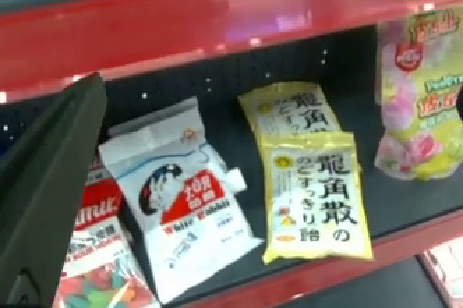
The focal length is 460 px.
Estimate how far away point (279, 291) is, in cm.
55.2
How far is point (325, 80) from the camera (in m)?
0.761
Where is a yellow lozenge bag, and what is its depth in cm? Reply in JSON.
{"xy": [317, 227], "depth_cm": 56.1}
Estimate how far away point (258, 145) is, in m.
0.655
